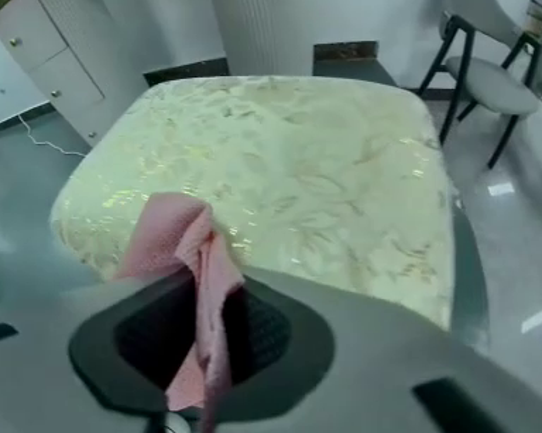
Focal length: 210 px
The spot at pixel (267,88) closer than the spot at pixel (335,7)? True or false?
true
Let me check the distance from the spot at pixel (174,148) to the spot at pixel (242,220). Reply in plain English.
They're about 3.6 inches apart.
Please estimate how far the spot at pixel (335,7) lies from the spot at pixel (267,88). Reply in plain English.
Roughly 37.0 inches.
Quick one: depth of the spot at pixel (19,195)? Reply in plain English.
The spot at pixel (19,195) sits about 26.1 inches away.
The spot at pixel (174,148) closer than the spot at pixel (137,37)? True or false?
true
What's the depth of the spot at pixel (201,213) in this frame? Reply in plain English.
Maybe 4.7 inches.
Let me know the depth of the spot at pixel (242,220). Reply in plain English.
About 5.3 inches.
